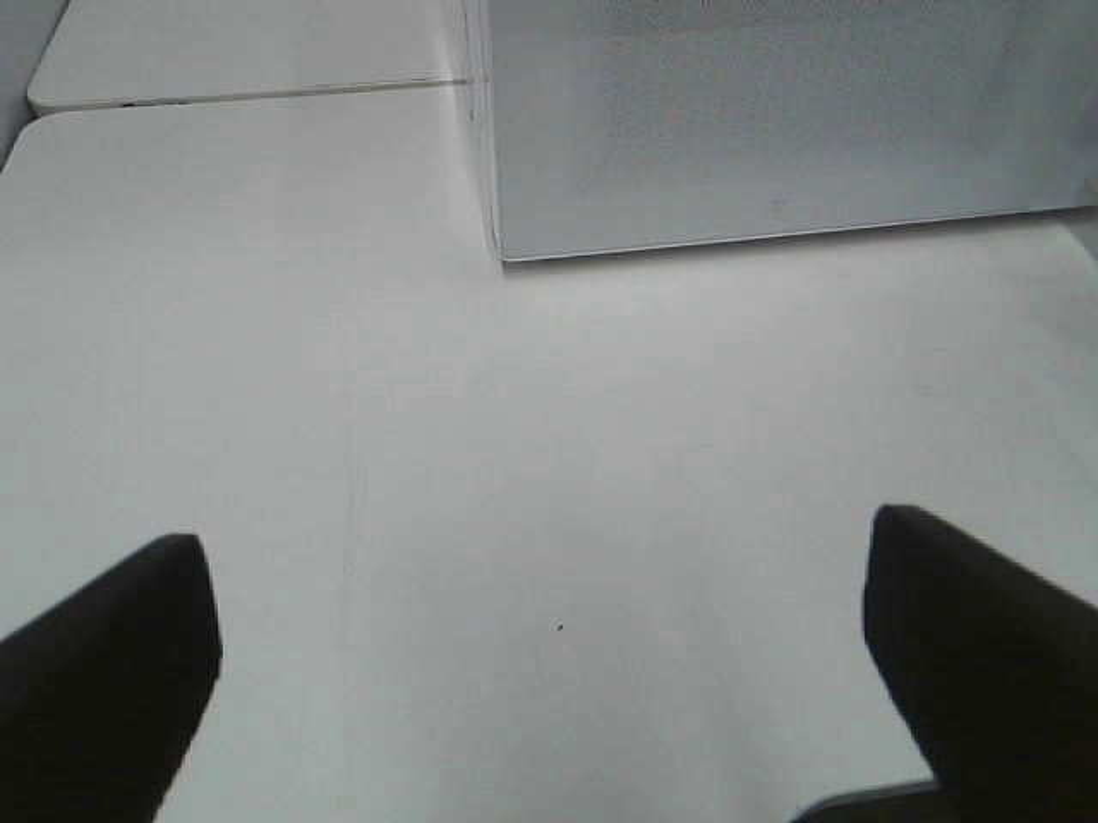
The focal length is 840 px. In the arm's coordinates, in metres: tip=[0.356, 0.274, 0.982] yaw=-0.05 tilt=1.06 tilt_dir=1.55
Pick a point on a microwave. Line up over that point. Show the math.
Microwave: at (642, 124)
Going straight down, the gripper lands: below the picture
Gap right in the picture ≈ 0.051 m
Gap up in the picture ≈ 0.351 m
Picture right, in the arm's axes = (cos(yaw), sin(yaw)) = (cos(-0.05), sin(-0.05)) = (0.999, -0.050)
Picture up, in the arm's axes = (-sin(yaw), cos(yaw)) = (0.050, 0.999)
Move = gap right · picture right + gap up · picture up = 0.051 · (0.999, -0.050) + 0.351 · (0.050, 0.999) = (0.068, 0.348) m
Target = tip + move = (0.356, 0.274) + (0.068, 0.348) = (0.424, 0.622) m
Distance to move = √(0.068² + 0.348²) = 0.355 m
Already lined up (within 0.02 m)? 0.355 ≥ 0.02, so no
